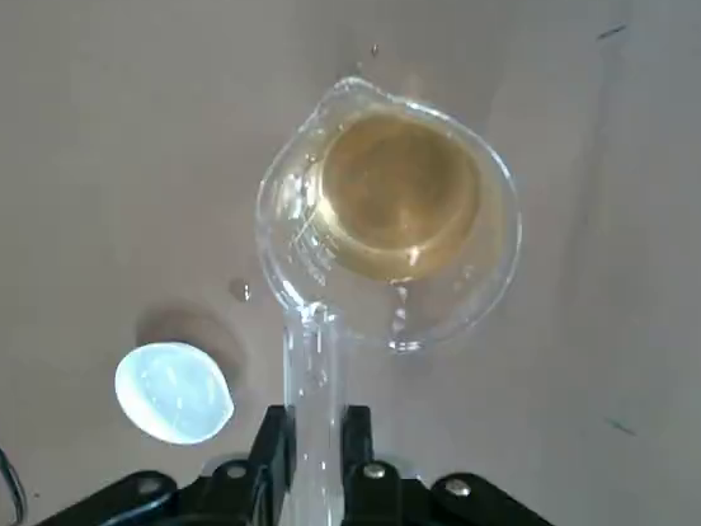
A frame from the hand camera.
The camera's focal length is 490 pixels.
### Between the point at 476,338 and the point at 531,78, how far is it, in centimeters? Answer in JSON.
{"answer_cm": 13}

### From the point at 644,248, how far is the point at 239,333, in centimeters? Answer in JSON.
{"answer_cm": 21}

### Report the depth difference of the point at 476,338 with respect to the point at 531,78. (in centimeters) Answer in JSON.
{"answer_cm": 5}

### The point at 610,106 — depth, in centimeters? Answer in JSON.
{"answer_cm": 21}

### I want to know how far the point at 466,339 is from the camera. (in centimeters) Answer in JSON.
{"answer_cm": 26}

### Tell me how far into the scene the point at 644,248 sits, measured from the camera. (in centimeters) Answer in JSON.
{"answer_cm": 24}

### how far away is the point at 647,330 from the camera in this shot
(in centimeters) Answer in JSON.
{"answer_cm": 25}

